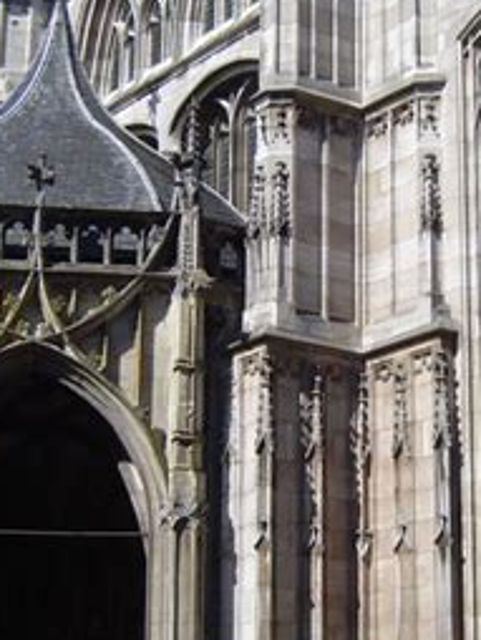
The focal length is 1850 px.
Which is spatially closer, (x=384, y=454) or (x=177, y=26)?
(x=384, y=454)

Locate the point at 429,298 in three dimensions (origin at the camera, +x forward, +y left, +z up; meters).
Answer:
(24.87, -2.55, 0.29)

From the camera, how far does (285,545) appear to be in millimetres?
24071

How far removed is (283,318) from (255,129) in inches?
180

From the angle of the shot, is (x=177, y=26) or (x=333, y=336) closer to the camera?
(x=333, y=336)

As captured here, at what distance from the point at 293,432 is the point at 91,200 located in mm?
4832

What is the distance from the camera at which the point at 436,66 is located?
86.2 feet

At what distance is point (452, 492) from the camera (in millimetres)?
23935

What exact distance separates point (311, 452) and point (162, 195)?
476 cm

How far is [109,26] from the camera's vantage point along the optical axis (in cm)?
3536

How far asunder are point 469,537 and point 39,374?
20.6 feet

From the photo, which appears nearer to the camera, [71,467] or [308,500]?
[308,500]

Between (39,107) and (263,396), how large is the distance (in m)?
7.03

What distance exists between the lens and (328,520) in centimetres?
2455

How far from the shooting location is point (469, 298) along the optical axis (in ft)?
81.4

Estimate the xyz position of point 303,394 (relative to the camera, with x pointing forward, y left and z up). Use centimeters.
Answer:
(2492, -85, -100)

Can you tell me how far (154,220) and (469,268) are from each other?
4.52m

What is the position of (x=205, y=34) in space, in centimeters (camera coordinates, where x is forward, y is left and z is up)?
(3230, 61, 499)

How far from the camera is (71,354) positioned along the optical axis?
25.1 metres

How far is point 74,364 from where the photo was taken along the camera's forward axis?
991 inches

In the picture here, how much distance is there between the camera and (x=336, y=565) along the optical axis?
24.5 meters
